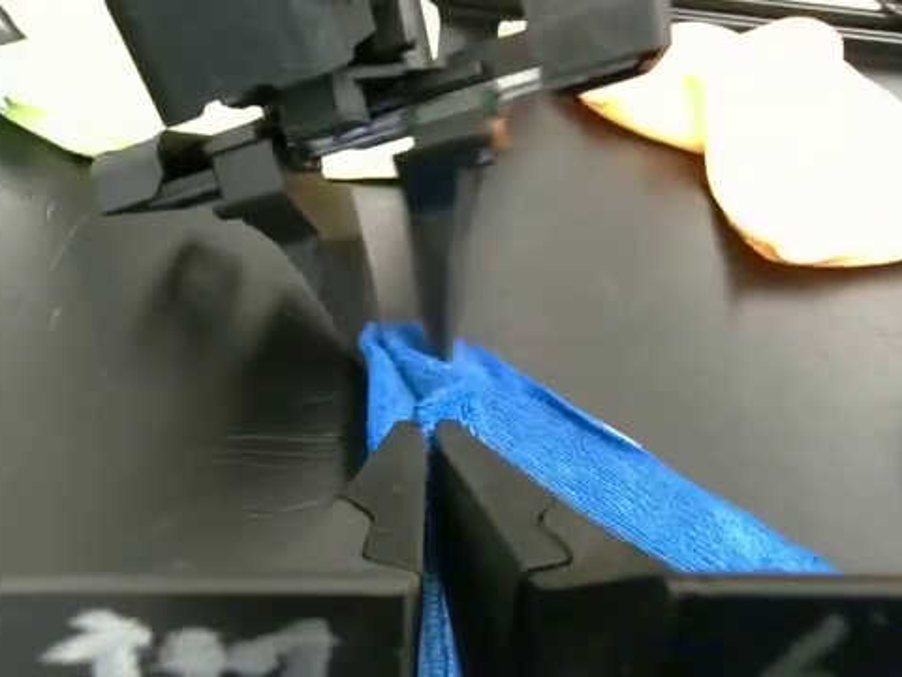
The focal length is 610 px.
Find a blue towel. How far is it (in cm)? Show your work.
Pixel: (408, 384)
Endpoints: (369, 376), (797, 545)
Span in the image = sqrt((797 - 369)^2 + (545 - 376)^2) = 460 px
Physical span ≈ 14.8 cm
Depth = focal length * physical span / span in the image = 610 * 14.8 / 460 = 19.6 cm
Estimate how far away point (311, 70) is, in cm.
13.0
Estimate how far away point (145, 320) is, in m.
0.22
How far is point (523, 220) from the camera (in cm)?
29.0
